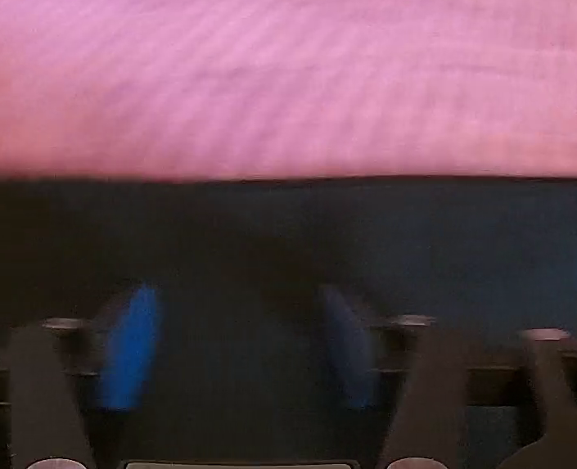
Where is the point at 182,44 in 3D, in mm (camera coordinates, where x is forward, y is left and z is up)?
(265, 48, 86)

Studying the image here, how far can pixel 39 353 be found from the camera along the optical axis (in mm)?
84

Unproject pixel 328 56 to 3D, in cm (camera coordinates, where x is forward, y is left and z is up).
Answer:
(26.5, -1.9, 7.9)

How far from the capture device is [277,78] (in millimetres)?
250

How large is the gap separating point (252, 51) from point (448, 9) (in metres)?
0.120

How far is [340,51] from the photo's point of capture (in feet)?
0.882

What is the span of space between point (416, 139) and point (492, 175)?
3.2cm

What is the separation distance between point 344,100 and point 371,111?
0.042 feet

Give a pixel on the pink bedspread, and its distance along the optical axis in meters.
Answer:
(194, 34), 0.271 meters

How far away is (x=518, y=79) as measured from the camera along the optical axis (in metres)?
0.265

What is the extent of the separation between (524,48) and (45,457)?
11.53 inches

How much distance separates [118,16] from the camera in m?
0.280

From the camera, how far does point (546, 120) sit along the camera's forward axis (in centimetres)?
24.4

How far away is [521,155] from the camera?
228mm

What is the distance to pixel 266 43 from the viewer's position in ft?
0.885
